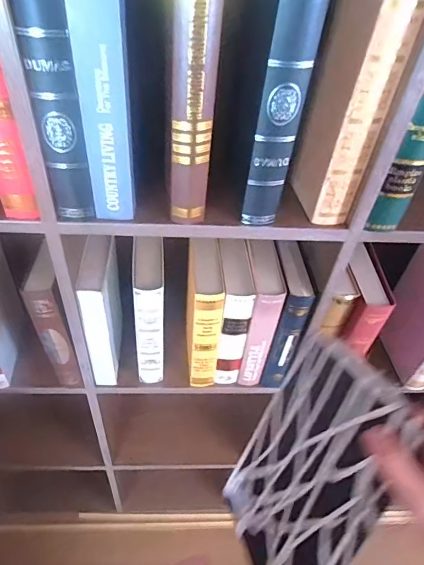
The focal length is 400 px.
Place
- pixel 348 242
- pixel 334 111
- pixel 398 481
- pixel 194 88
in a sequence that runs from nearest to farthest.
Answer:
pixel 398 481
pixel 194 88
pixel 334 111
pixel 348 242

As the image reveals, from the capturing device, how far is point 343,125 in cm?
45.8

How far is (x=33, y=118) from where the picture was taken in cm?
41.7

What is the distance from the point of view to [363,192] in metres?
0.509

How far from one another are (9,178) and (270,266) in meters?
0.414

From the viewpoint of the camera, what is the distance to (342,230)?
0.542m

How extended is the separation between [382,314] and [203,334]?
29.3 centimetres

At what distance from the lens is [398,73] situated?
430 millimetres

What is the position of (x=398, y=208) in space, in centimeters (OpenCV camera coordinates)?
(23.6, -9.4, 52.3)

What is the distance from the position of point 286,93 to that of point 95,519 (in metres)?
1.289

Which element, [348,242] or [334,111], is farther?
[348,242]

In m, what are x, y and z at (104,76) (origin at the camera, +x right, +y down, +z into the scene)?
(-0.108, -0.205, 0.400)

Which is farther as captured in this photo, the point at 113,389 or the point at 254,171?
the point at 113,389

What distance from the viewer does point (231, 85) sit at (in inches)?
20.69

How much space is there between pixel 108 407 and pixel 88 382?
0.346 metres

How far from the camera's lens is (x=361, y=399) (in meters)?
0.365

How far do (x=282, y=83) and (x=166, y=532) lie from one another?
1234mm

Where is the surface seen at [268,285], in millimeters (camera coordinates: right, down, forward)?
(91, 6, 652)

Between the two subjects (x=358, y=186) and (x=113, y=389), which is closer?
(x=358, y=186)

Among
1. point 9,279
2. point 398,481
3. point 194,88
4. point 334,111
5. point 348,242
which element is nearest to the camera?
point 398,481

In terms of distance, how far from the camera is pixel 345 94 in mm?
449

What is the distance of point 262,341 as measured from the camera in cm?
72.1

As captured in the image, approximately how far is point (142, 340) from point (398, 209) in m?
0.450
